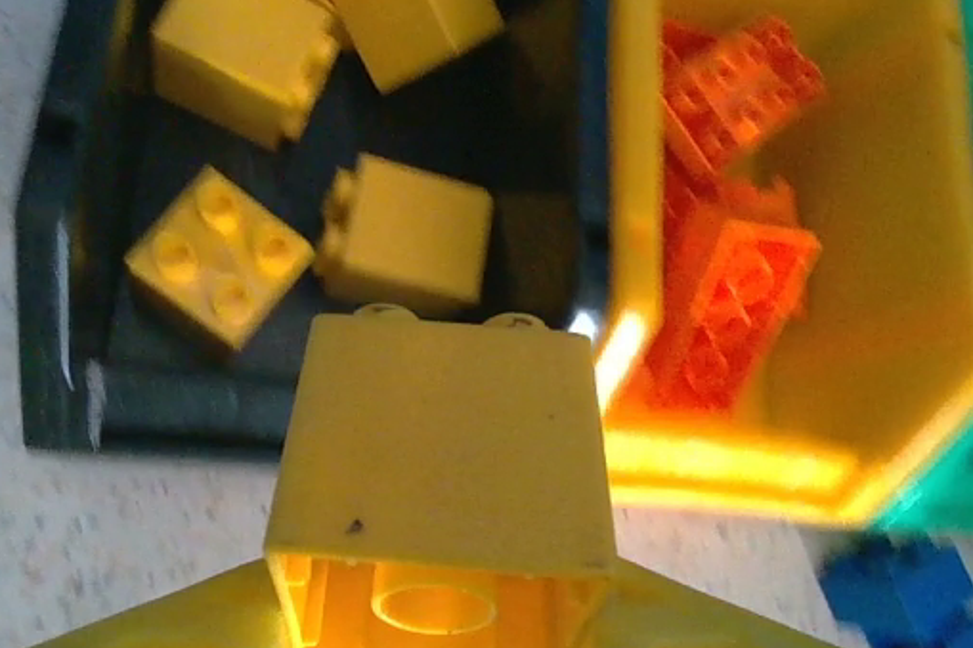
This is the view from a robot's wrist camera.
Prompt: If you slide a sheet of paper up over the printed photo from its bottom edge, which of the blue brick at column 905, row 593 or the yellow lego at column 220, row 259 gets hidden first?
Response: the blue brick

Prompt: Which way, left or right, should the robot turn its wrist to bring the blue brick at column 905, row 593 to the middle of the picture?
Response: right

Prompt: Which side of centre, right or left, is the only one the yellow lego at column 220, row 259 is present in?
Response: left

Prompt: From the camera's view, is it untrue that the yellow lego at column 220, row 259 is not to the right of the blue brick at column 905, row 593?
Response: no

